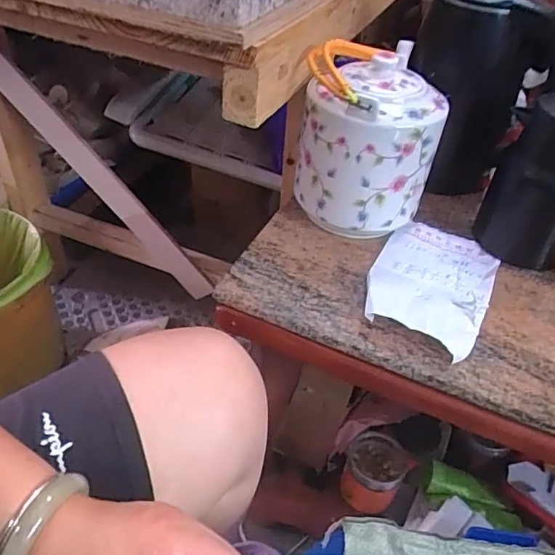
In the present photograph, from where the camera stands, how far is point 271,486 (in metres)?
0.788

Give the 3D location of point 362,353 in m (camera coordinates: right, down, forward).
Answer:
(0.081, 0.072, 0.496)

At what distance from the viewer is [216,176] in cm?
126.9

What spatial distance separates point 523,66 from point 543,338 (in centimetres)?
34.6

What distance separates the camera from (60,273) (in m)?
1.222

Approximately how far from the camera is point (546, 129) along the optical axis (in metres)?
0.534

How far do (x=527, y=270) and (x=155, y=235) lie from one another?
0.616 m

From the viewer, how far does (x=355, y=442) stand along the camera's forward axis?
76.5 centimetres

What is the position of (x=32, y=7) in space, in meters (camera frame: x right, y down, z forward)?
(-0.246, -0.271, 0.521)

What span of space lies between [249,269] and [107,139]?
3.196 ft

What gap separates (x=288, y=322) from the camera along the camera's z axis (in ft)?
1.690

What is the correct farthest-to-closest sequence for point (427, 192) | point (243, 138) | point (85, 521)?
point (243, 138), point (427, 192), point (85, 521)

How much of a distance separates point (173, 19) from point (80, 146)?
0.481 m

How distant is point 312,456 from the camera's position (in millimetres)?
799

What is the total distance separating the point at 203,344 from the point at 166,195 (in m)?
0.992

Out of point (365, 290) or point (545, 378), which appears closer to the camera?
point (545, 378)

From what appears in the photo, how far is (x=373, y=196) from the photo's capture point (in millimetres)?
563

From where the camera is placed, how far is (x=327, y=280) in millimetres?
561

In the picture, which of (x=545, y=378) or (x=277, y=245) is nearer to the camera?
(x=545, y=378)

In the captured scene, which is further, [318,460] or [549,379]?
[318,460]

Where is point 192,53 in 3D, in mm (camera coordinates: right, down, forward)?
(-80, -210, 487)

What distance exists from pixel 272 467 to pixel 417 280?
0.421 meters

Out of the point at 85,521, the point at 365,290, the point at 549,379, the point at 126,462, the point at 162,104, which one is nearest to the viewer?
the point at 85,521
